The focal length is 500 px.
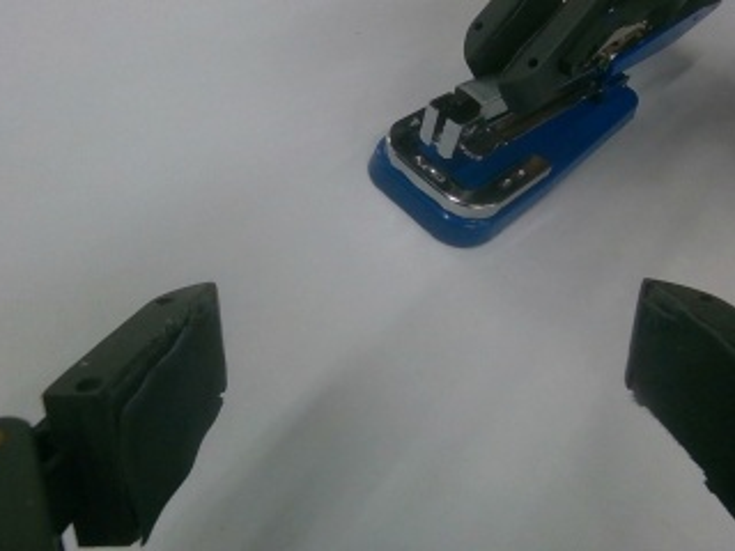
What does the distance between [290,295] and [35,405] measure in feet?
0.252

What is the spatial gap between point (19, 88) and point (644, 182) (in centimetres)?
26.5

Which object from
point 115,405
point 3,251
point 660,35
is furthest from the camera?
point 660,35

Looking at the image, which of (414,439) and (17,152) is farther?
(17,152)

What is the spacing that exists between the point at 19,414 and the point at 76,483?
0.088 meters

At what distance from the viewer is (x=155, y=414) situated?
7.3 cm

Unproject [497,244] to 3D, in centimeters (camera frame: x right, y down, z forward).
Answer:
(4.9, -1.2, 18.6)

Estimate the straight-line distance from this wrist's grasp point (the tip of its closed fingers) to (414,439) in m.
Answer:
0.049

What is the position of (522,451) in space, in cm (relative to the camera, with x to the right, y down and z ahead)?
(4.5, 5.1, 14.4)

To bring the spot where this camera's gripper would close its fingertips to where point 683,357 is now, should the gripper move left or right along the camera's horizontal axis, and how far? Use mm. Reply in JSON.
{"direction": "right", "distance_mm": 32}

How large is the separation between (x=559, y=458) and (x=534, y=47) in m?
0.128

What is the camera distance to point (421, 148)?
0.185 metres

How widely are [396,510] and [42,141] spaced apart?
0.183 meters

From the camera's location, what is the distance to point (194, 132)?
20.2 cm

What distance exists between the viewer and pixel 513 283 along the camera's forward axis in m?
0.177

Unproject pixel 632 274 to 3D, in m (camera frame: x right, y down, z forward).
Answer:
(0.100, 0.000, 0.185)

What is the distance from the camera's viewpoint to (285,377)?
14.9 cm

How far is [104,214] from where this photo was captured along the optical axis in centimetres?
17.5

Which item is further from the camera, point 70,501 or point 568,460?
point 568,460

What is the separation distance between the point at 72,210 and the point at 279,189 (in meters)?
0.071

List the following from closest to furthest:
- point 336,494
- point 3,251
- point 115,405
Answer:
point 115,405
point 336,494
point 3,251

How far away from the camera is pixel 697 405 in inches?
2.67

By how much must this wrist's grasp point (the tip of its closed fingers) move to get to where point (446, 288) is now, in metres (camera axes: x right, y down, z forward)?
(0.016, -0.003, 0.059)

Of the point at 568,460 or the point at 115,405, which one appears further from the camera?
the point at 568,460

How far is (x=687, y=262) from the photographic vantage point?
191 millimetres

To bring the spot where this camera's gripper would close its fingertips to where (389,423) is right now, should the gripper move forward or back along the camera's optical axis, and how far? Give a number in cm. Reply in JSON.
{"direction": "forward", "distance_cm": 3.1}

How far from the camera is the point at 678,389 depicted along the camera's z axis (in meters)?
0.070
